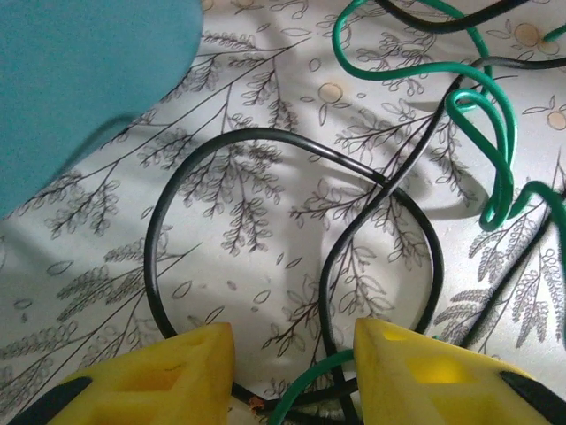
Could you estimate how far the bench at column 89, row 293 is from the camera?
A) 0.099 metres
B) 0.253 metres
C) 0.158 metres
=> A
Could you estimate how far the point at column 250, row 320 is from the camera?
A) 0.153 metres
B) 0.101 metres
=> B
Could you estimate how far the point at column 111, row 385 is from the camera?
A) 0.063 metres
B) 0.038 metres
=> A
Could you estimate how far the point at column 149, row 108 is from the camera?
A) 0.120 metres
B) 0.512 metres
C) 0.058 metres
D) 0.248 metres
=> A
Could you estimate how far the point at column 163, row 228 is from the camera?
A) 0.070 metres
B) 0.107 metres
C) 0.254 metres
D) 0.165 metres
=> B
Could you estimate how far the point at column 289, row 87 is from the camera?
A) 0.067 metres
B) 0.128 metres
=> B
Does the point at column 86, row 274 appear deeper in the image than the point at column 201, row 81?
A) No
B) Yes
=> A
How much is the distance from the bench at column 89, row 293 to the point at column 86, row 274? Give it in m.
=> 0.006 metres
